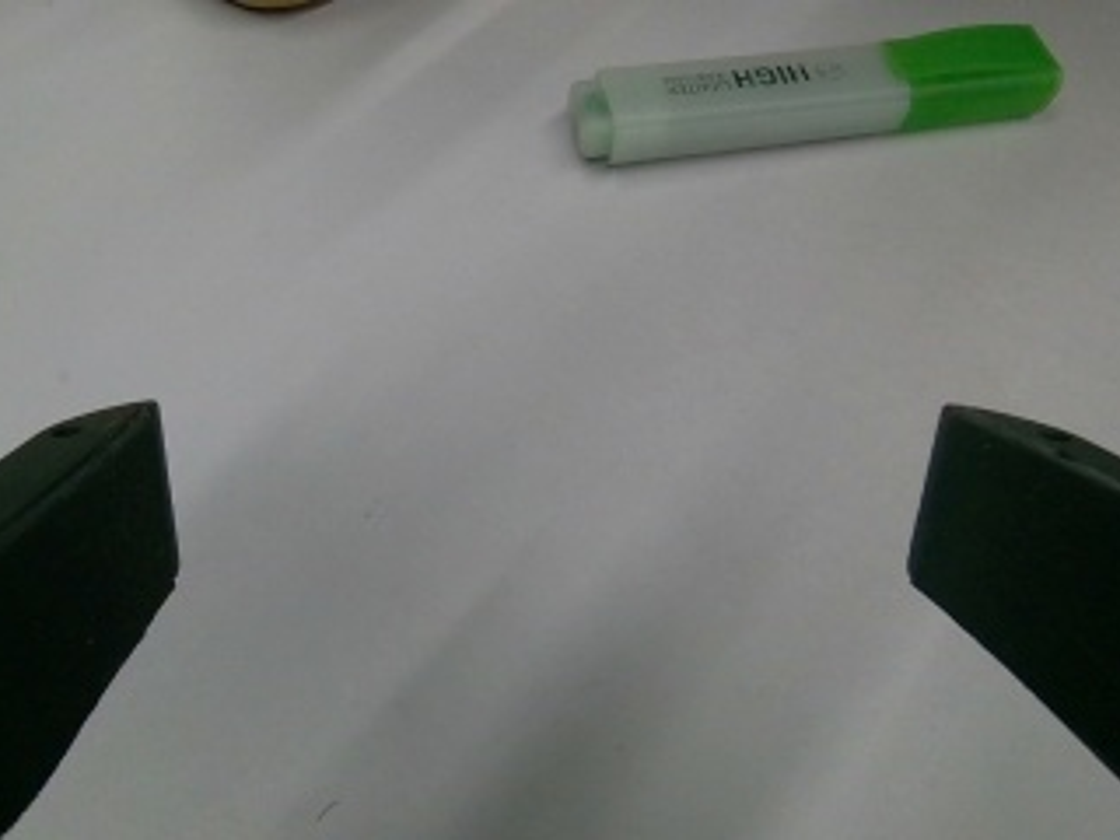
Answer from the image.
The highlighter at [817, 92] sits 7.4 inches from the camera.
